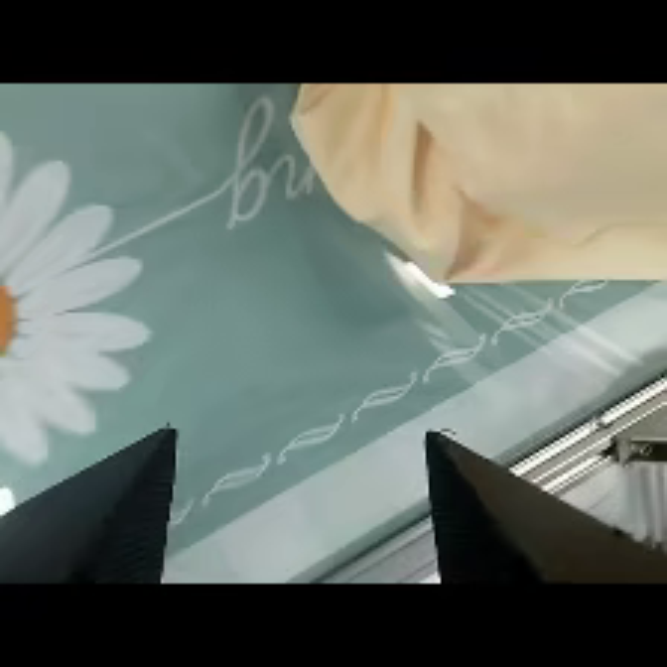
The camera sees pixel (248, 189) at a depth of 25.1 centimetres.
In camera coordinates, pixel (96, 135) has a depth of 22.7 centimetres.
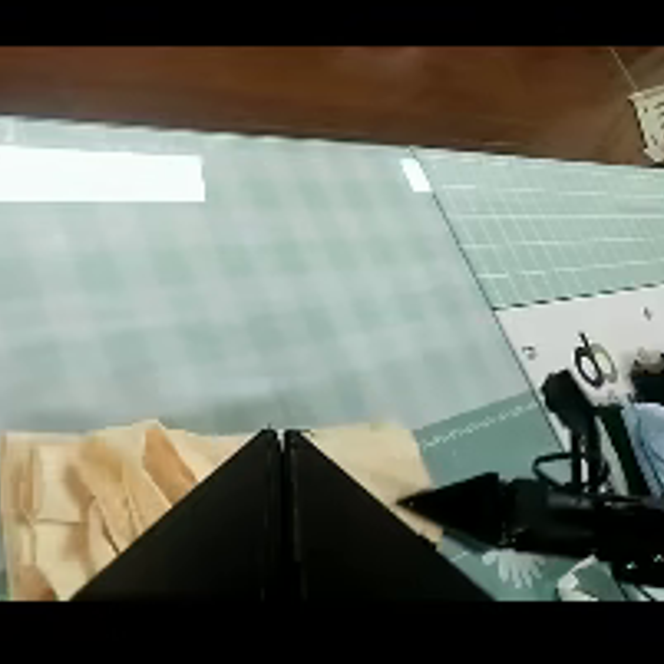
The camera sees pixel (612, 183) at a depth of 153.8 centimetres.
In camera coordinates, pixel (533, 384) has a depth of 102.8 centimetres.
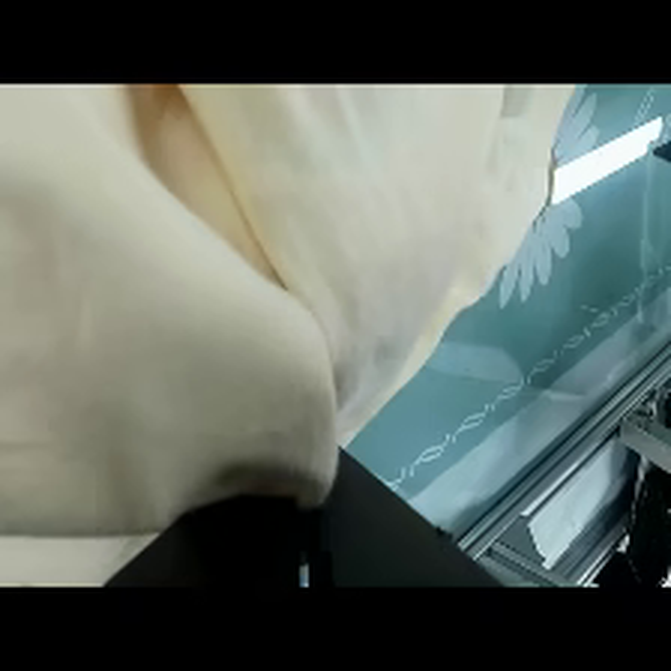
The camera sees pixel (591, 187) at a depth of 39.5 centimetres.
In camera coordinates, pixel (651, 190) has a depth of 45.5 centimetres.
